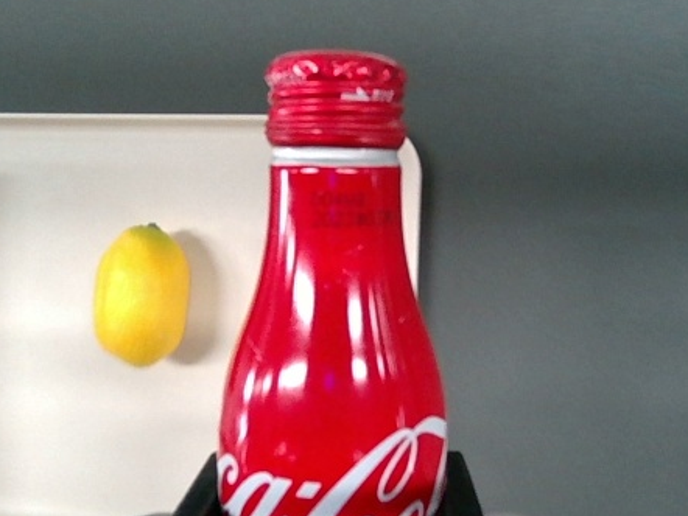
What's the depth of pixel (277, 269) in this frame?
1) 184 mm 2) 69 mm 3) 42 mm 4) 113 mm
4)

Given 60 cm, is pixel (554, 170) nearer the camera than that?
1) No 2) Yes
2)

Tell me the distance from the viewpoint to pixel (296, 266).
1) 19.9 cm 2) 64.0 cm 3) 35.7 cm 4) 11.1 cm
4)

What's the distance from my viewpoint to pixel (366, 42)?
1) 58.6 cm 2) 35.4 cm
2)

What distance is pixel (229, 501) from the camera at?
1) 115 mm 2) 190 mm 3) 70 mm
1)

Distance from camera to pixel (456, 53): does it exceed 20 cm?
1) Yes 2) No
1)

